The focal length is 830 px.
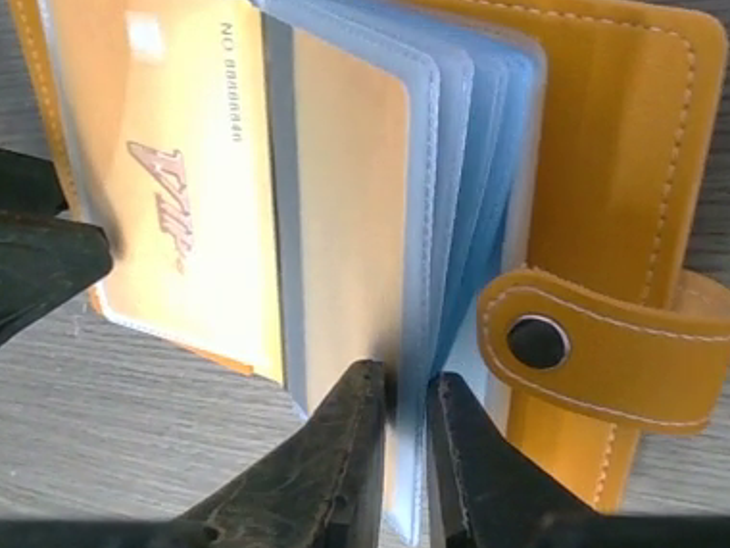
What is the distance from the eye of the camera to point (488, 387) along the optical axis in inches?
5.54

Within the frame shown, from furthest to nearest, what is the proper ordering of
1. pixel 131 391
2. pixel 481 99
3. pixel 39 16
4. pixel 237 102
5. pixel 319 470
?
pixel 131 391
pixel 39 16
pixel 237 102
pixel 481 99
pixel 319 470

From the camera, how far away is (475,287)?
0.133m

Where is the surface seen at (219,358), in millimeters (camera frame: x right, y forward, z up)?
(-37, 218, -22)

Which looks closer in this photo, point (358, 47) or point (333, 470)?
point (333, 470)

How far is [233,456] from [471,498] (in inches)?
6.69

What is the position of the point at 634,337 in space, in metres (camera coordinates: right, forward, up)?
(0.040, 0.120, -0.009)

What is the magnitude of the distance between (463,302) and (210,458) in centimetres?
14.2

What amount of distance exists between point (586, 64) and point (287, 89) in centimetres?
5.8

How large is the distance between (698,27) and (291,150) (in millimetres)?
79

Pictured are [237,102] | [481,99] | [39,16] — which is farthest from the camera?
[39,16]

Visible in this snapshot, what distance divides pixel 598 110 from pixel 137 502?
21.8 cm

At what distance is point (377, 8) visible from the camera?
13.4 cm

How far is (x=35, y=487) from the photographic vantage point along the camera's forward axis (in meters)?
0.320

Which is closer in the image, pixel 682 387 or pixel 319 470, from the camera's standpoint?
pixel 319 470

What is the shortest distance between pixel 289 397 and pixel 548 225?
101mm

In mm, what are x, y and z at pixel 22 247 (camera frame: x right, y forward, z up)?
(-75, 188, 6)

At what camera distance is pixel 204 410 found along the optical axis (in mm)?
243

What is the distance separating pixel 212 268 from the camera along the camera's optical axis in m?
0.198

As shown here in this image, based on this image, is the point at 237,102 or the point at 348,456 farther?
the point at 237,102

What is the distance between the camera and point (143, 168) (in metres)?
0.197

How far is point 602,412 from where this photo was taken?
5.01 inches

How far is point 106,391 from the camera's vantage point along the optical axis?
26.4cm
